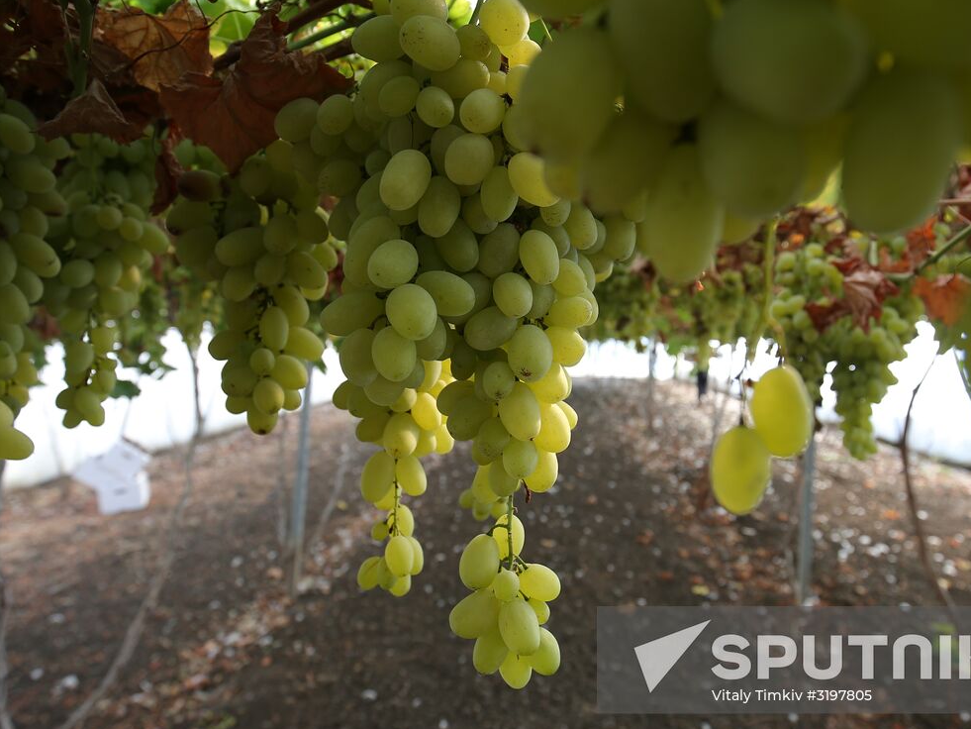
Q1. Between the grape bunch at (447, 263) and the grape leaf at (248, 93), which is further from where the shot was taken?
A1. grape leaf

